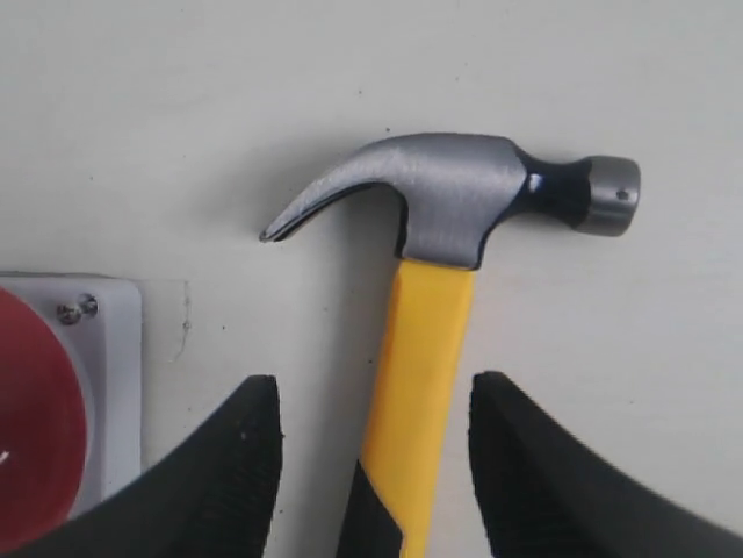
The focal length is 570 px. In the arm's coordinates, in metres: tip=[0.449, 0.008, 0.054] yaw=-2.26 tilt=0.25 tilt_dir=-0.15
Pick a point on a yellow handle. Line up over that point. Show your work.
Yellow handle: at (424, 350)
Where the gripper would land: (395, 340)
Error right in the picture ≈ 0.009 m
Error up in the picture ≈ -0.002 m
Picture right, in the arm's axes = (cos(yaw), sin(yaw)) = (cos(-2.26), sin(-2.26)) = (-0.636, -0.772)
Picture up, in the arm's axes = (-sin(yaw), cos(yaw)) = (0.772, -0.636)
Move = error right × picture right + error up × picture up = 0.009 × (-0.636, -0.772) + (-0.002) × (0.772, -0.636) = (-0.007, -0.006) m
Goal = tip + move = (0.449, 0.008) + (-0.007, -0.006) = (0.442, 0.002) m
Distance to move = √((-0.007)² + (-0.006)²) = 0.009 m
Lined up already (within 0.02 m)? 0.009 < 0.02, so yes
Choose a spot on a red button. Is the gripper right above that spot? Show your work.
Red button: at (35, 396)
Where the gripper would land: (395, 340)
Error right in the picture ≈ -0.102 m
Error up in the picture ≈ -0.015 m
Picture right, in the arm's axes = (cos(yaw), sin(yaw)) = (cos(-2.26), sin(-2.26)) = (-0.636, -0.772)
Picture up, in the arm's axes = (-sin(yaw), cos(yaw)) = (0.772, -0.636)
Move = error right × picture right + error up × picture up = -0.102 × (-0.636, -0.772) + (-0.015) × (0.772, -0.636) = (0.053, 0.088) m
Goal = tip + move = (0.449, 0.008) + (0.053, 0.088) = (0.502, 0.096) m
Distance to move = √(0.053² + 0.088²) = 0.103 m
Lined up (within 0.02 m)? 0.103 ≥ 0.02, so no
